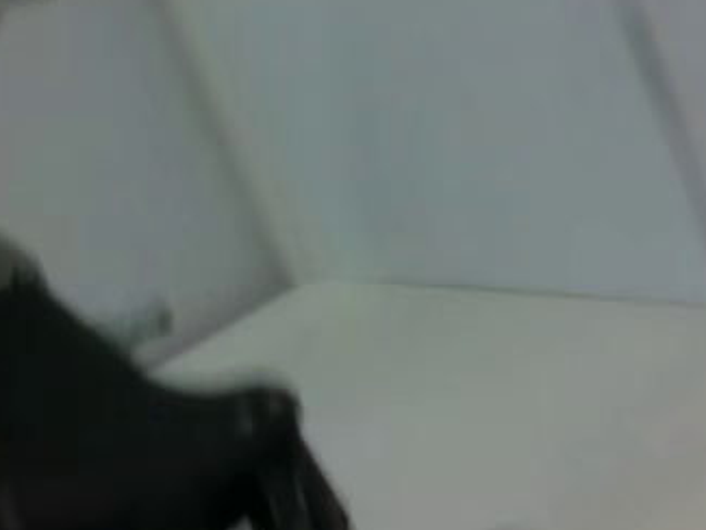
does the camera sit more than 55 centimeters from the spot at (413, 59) yes
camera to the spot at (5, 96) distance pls Close to 90.0 centimeters.
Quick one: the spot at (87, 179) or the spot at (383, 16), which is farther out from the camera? The spot at (87, 179) is further.
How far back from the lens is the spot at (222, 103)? The camera is 97.7 centimeters from the spot at (222, 103).
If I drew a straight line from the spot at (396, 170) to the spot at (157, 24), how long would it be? approx 23.8 centimeters
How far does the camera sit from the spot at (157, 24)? Maybe 95.5 centimeters.
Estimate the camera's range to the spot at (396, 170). I'd estimate 83.6 centimeters.
